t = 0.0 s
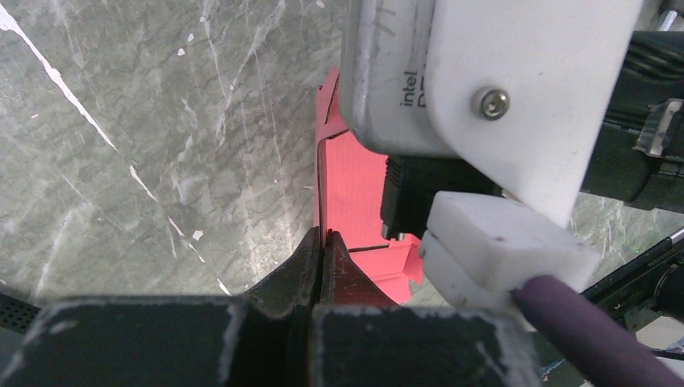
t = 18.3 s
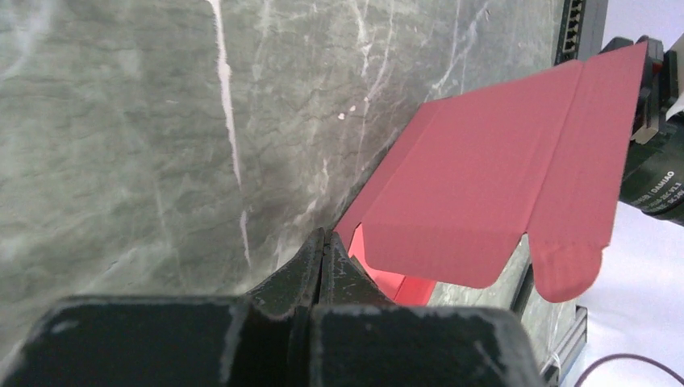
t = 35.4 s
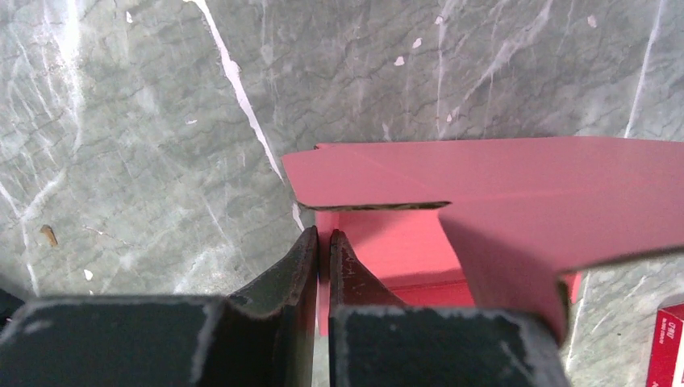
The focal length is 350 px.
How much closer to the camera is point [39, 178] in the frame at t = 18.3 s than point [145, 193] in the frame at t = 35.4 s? 3.9 cm
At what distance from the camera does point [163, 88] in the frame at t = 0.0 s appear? 21.8 cm
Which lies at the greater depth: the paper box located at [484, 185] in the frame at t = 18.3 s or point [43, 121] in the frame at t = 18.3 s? the paper box located at [484, 185] in the frame at t = 18.3 s
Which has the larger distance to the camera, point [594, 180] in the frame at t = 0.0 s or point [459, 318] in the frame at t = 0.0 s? point [594, 180] in the frame at t = 0.0 s
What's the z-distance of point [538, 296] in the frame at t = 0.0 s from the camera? 5.0 cm
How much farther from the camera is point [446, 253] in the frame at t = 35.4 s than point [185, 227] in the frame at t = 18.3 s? 3.1 cm
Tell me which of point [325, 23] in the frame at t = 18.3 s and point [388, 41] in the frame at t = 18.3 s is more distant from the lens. point [388, 41] in the frame at t = 18.3 s
